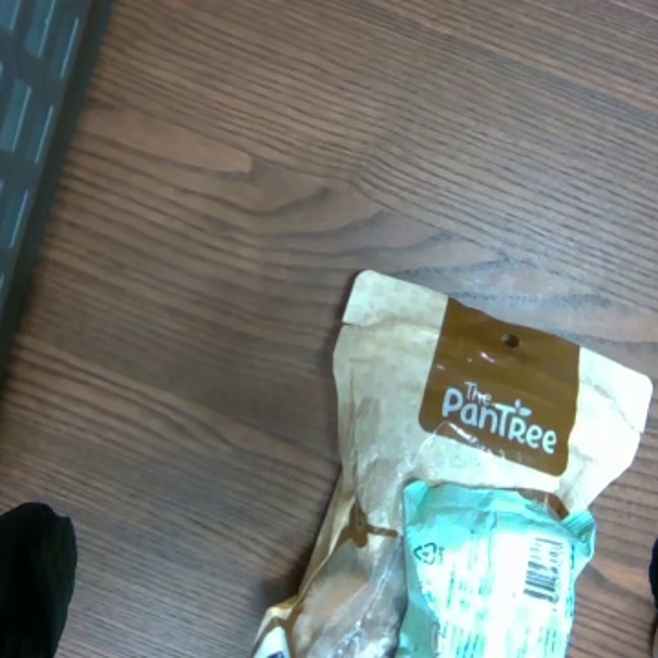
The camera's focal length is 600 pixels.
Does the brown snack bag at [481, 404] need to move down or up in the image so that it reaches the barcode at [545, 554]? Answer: down
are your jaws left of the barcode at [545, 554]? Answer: yes
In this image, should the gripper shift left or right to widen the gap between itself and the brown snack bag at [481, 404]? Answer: left
